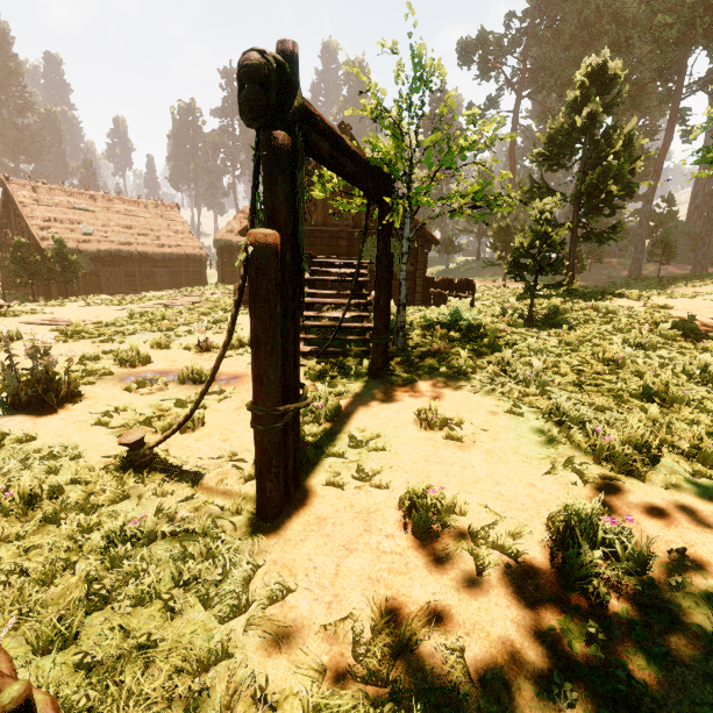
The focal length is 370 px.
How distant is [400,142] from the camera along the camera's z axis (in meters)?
6.34

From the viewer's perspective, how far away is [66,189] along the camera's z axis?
2825 centimetres

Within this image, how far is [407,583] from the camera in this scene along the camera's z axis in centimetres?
266

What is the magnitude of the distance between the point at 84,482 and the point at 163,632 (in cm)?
209

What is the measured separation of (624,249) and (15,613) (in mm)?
63754

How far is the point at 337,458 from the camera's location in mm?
4239

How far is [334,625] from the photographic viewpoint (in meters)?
2.39

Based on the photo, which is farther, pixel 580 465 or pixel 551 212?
pixel 551 212

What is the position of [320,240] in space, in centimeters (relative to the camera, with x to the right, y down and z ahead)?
(-168, -543, 1740)

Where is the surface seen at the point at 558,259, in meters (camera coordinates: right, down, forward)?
(6.00, -2.86, 10.96)

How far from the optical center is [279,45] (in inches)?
111

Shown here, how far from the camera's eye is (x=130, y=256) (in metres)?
29.4

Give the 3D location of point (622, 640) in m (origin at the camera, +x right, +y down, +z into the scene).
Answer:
(1.60, 1.71, 2.22)

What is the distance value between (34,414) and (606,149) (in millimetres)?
18078

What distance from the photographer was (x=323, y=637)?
7.67 ft

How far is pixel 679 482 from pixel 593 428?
34.8 inches

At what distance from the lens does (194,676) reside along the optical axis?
6.84 feet

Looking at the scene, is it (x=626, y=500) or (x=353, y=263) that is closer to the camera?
(x=626, y=500)

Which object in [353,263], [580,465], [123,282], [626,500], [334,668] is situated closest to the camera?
[334,668]

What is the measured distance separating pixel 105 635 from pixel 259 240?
2.77 metres

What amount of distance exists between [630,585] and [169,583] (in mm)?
3214

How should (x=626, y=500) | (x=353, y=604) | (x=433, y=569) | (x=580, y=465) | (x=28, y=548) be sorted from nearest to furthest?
1. (x=353, y=604)
2. (x=433, y=569)
3. (x=28, y=548)
4. (x=626, y=500)
5. (x=580, y=465)
